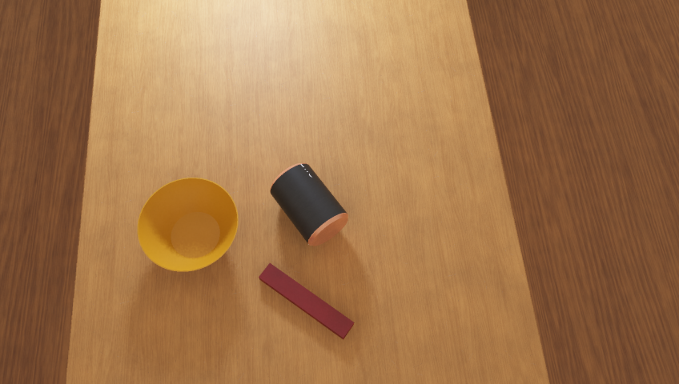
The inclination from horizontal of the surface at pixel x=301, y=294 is 0 deg.
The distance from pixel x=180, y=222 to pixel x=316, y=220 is 22.4 centimetres.
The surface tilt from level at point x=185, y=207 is 52 deg.
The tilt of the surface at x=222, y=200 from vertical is 33 deg.
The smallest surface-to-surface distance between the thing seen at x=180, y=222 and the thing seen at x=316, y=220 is 5.8 centimetres.
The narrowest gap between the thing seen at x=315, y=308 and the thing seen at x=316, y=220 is 5.5 centimetres.
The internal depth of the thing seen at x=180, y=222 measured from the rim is 5.1 centimetres.
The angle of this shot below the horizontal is 67 deg.
